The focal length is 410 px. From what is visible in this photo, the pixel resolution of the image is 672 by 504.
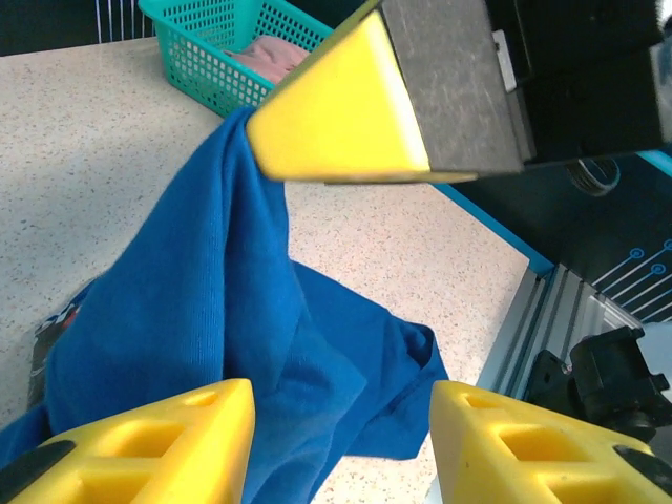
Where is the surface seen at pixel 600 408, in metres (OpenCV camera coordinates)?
(0.231, 0.138, 0.354)

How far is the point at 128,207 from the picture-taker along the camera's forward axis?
0.438 metres

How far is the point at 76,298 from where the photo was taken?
34.5 cm

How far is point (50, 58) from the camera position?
21.36 inches

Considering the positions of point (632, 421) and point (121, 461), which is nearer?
point (121, 461)

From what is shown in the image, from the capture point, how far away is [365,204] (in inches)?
23.19

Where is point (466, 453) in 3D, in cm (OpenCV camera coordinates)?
(2.2, 3.5, 7.0)

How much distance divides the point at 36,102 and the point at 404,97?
0.565 meters

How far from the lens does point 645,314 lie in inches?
25.09

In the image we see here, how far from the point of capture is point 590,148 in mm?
107

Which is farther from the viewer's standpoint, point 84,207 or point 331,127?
point 84,207

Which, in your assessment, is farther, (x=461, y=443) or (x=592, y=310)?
(x=592, y=310)

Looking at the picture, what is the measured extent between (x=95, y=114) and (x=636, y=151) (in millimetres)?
572

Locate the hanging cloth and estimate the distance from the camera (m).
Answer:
(222, 305), 0.100 m

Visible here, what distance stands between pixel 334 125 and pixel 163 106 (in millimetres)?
559

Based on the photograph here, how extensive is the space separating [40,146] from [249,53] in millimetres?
319

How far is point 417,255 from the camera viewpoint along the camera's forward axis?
560mm

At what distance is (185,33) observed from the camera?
0.502 metres
